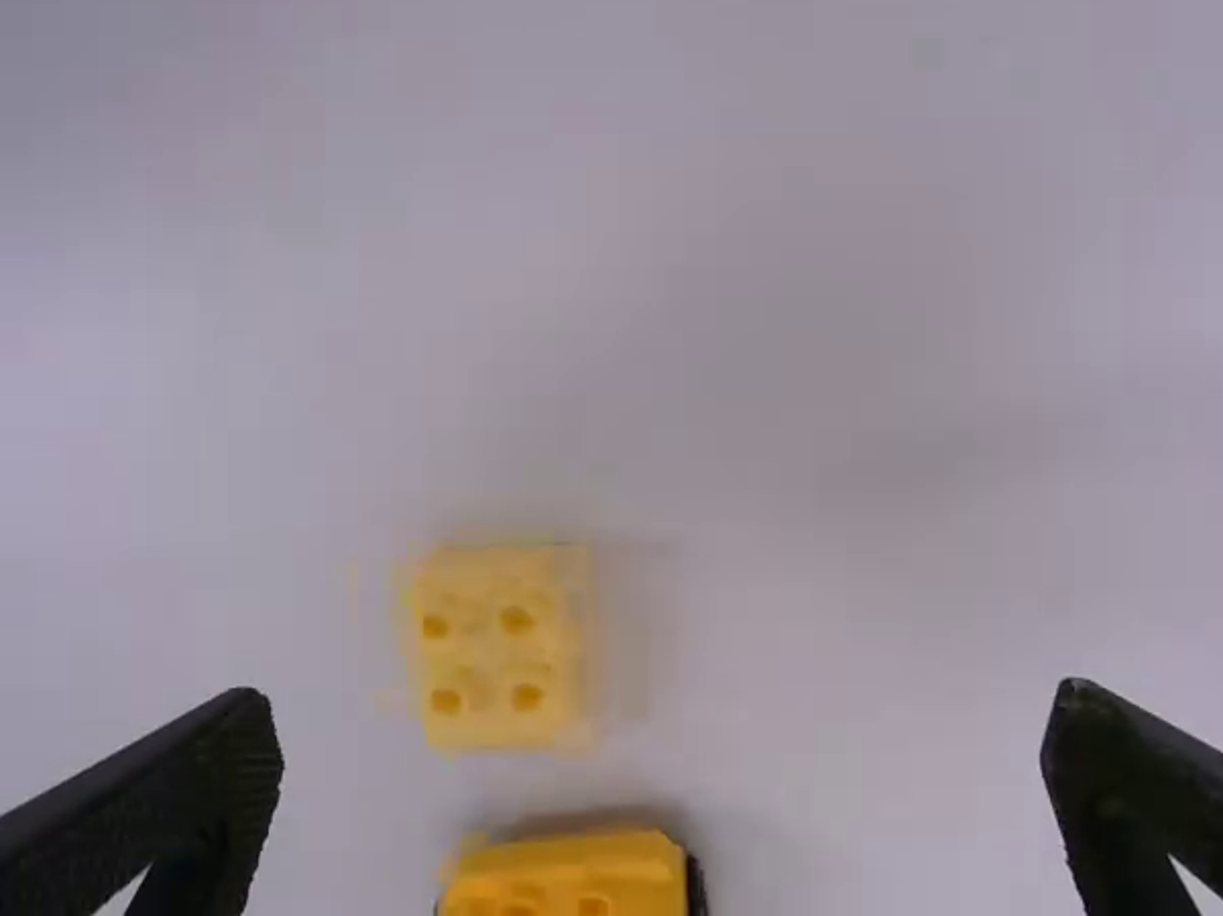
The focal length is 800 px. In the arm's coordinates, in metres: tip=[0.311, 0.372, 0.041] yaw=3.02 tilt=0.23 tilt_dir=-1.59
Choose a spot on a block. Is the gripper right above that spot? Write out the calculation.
Block: pixel (495, 621)
Going straight down, the gripper lands at: (669, 522)
Gap right in the picture ≈ -0.034 m
Gap up in the picture ≈ -0.015 m
Picture right, in the arm's axes = (cos(yaw), sin(yaw)) = (cos(3.02), sin(3.02)) = (-0.993, 0.121)
Picture up, in the arm's axes = (-sin(yaw), cos(yaw)) = (-0.121, -0.993)
Move = gap right · picture right + gap up · picture up = -0.034 · (-0.993, 0.121) + (-0.015) · (-0.121, -0.993) = (0.036, 0.011) m
Target = tip + move = (0.311, 0.372) + (0.036, 0.011) = (0.347, 0.383) m
Distance to move = √(0.036² + 0.011²) = 0.038 m
Lined up (within 0.02 m)? 0.038 ≥ 0.02, so no
